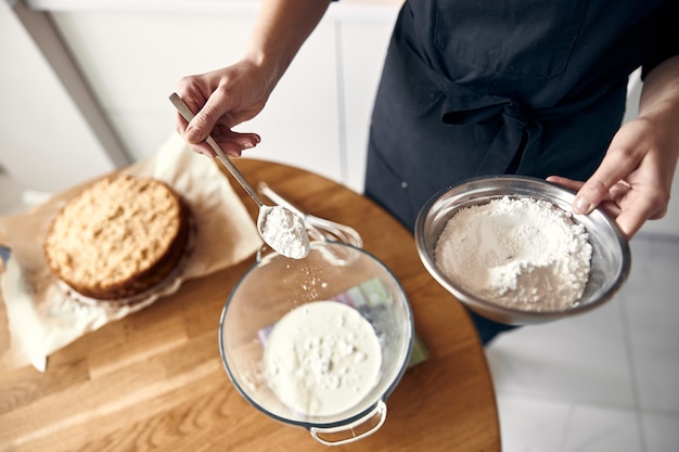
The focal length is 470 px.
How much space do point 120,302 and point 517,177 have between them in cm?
56

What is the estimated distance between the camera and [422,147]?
72 centimetres

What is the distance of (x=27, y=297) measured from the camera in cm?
68

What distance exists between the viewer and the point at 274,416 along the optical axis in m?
0.50

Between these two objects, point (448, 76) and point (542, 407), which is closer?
point (448, 76)

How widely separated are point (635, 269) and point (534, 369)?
0.41 metres

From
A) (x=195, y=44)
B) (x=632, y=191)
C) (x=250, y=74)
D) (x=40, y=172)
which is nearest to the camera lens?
(x=632, y=191)

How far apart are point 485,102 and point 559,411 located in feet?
2.63

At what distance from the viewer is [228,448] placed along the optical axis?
554 mm

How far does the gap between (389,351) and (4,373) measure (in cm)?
51

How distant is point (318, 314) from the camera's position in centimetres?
63

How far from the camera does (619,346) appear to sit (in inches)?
44.9

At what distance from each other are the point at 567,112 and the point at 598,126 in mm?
66

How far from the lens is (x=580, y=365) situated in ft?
3.67

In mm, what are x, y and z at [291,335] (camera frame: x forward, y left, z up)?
(623, 65, -147)

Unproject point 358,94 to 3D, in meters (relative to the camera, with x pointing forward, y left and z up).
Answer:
(1.10, -0.05, 0.31)

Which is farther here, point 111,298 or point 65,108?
point 65,108

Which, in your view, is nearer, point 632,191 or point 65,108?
point 632,191

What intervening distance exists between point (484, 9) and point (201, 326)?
1.77 ft

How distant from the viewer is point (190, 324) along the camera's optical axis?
25.4 inches

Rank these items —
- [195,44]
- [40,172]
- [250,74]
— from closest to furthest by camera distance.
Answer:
[250,74] < [195,44] < [40,172]

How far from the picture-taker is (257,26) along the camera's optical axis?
24.3 inches

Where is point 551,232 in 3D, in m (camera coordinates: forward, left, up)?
(0.47, -0.22, -0.01)
